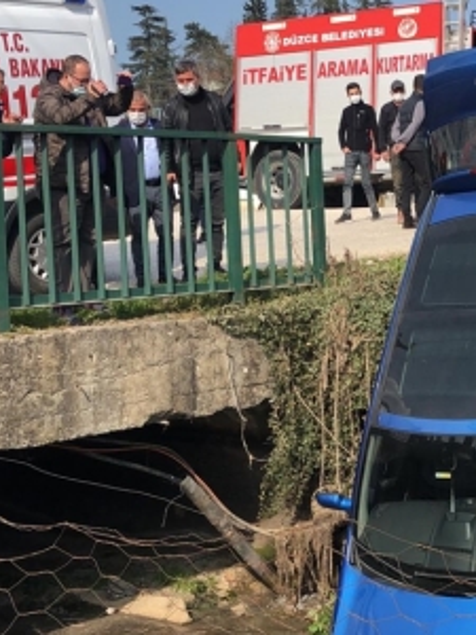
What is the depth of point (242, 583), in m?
8.77
